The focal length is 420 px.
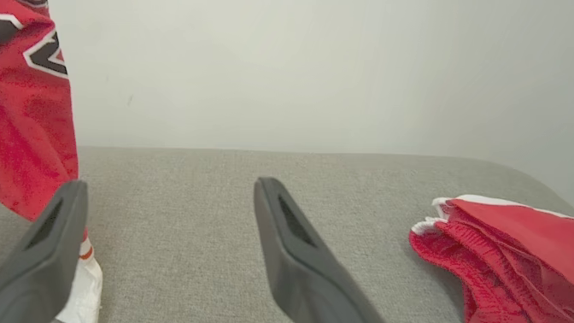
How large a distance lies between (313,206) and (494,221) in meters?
0.136

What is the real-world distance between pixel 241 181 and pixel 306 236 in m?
0.330

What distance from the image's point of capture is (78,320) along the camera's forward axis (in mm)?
237

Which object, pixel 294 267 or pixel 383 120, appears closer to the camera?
pixel 294 267

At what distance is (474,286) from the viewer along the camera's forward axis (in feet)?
0.956

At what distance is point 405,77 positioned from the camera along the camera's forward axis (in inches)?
26.19

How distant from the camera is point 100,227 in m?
0.324

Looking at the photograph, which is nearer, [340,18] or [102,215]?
[102,215]

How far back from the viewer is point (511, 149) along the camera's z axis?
0.733m

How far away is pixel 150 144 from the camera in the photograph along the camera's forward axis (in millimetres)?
666

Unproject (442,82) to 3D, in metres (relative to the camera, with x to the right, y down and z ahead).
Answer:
(0.219, -0.114, 0.675)

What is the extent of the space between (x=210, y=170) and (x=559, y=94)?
0.546 meters

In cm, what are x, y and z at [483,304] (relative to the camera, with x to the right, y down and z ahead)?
(11.6, 8.7, 27.9)

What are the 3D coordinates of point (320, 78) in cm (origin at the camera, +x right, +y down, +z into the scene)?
(4.7, -12.3, 65.2)

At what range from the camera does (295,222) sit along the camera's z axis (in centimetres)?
9.7

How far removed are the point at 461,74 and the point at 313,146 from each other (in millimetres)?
228

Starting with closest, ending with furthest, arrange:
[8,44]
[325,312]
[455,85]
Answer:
[325,312]
[8,44]
[455,85]

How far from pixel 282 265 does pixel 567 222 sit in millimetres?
337

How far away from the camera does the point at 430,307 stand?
0.304m

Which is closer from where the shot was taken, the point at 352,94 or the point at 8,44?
the point at 8,44

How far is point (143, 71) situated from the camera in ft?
2.020

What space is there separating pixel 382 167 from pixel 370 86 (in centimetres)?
21.0

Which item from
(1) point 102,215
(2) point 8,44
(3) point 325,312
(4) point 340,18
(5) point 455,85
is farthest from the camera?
(5) point 455,85
